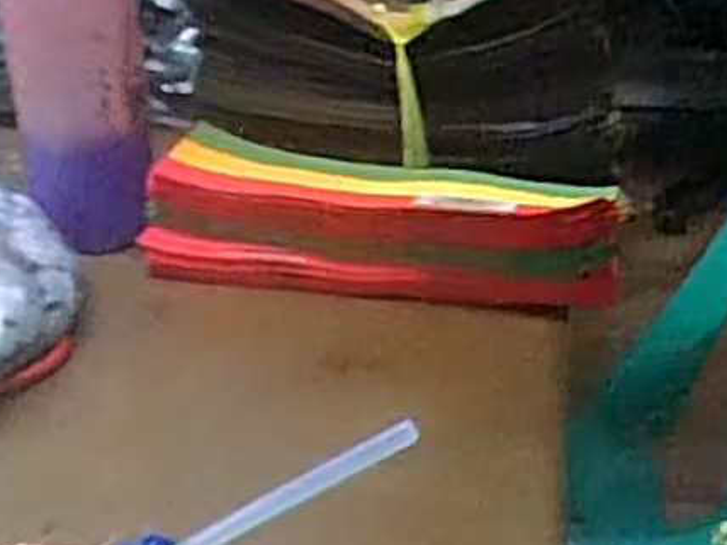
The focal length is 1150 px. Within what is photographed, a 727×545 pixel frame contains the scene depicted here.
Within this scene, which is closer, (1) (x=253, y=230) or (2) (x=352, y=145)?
(1) (x=253, y=230)

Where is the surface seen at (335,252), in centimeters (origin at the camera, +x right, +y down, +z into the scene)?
(-1.9, -1.3, 75.2)

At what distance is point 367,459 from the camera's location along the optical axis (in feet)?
1.160

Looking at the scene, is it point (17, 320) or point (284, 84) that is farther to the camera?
point (284, 84)

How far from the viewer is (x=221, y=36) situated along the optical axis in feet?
2.740

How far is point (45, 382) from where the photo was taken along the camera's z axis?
671 millimetres

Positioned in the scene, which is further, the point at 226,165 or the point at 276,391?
the point at 226,165

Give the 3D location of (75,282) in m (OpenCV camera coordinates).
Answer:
(-0.184, 0.007, 0.724)

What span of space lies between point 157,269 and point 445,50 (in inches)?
9.68

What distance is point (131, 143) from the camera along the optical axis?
0.810 meters

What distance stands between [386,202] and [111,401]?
0.215m

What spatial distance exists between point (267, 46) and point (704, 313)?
42.7cm

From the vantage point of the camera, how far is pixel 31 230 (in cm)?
73.0

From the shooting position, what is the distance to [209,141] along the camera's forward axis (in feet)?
2.682

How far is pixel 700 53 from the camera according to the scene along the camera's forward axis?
2.435 m

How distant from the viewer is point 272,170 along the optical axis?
2.598 feet

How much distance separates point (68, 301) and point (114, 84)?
0.166m

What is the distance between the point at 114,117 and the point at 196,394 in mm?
225

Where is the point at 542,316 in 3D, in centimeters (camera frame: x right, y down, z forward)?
(11.4, 2.8, 74.3)

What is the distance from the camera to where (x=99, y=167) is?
81.0cm

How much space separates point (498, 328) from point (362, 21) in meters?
0.230

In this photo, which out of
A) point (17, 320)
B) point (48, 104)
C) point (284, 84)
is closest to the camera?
point (17, 320)

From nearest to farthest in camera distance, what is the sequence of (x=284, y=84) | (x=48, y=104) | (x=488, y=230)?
(x=488, y=230) → (x=48, y=104) → (x=284, y=84)
